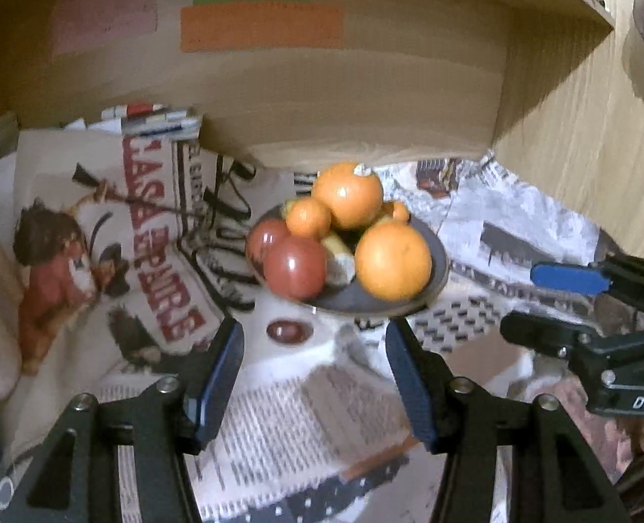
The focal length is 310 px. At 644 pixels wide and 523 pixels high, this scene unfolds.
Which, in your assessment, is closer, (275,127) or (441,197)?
(275,127)

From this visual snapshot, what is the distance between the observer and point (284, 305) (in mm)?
255

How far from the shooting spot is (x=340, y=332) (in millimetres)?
236

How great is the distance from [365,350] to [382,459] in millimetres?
87

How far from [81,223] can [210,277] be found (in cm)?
14.2

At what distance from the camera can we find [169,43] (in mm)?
265

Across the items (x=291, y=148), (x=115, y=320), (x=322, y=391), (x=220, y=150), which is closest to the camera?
(x=322, y=391)

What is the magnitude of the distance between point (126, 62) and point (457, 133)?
1.687ft

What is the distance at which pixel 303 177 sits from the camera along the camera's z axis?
42.5cm

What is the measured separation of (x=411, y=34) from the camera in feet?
1.118

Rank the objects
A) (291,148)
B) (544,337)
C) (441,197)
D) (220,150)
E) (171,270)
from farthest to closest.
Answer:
(441,197), (291,148), (220,150), (171,270), (544,337)

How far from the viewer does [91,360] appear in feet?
0.591

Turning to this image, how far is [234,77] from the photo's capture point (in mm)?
321

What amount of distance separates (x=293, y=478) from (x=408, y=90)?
0.474m

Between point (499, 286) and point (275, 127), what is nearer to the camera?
point (499, 286)

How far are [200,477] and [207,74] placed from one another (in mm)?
395

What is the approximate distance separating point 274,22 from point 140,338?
371 millimetres

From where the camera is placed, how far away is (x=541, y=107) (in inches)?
14.11

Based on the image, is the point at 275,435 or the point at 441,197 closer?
the point at 275,435

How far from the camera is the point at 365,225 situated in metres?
0.296

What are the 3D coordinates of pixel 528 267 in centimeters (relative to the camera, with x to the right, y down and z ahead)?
(24.4, 1.0, 30.8)

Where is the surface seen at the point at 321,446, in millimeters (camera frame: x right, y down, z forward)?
(0, 108, 158)

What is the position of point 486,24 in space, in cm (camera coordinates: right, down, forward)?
(27.4, -38.3, 34.2)
